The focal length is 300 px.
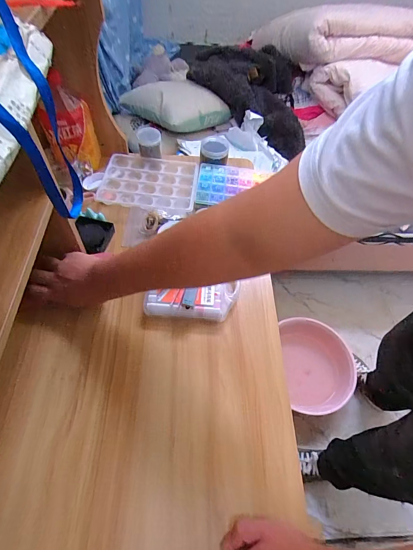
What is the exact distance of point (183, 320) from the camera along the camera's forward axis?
1.743 feet

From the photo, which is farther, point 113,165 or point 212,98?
point 212,98

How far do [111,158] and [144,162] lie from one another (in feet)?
0.254

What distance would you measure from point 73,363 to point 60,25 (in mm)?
578

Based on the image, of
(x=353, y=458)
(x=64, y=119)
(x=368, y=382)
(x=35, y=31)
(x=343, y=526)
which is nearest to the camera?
(x=35, y=31)

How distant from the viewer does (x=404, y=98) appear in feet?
0.617

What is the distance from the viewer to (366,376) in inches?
44.68

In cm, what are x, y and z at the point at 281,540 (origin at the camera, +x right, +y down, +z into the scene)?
(8.9, 31.6, 35.6)

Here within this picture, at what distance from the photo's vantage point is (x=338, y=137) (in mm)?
233

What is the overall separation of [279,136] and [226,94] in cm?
26.5

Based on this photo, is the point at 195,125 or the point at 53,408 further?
the point at 195,125

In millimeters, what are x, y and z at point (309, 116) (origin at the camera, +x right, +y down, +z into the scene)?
(446, -689, 1302)

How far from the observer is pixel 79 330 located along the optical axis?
0.491 metres

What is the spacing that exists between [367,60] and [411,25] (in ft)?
0.802

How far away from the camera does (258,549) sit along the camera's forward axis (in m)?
0.353

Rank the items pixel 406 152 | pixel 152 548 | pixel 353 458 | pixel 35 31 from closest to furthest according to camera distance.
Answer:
pixel 406 152, pixel 35 31, pixel 152 548, pixel 353 458

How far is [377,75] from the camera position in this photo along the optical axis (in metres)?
1.187

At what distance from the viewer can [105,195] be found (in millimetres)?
636

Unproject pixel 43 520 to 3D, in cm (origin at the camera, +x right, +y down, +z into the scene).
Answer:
(-21.9, 32.9, 40.1)

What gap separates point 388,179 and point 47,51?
0.922 feet

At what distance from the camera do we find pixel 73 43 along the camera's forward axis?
558 mm

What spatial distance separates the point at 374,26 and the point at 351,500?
1744 millimetres

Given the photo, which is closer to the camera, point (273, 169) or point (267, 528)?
point (267, 528)
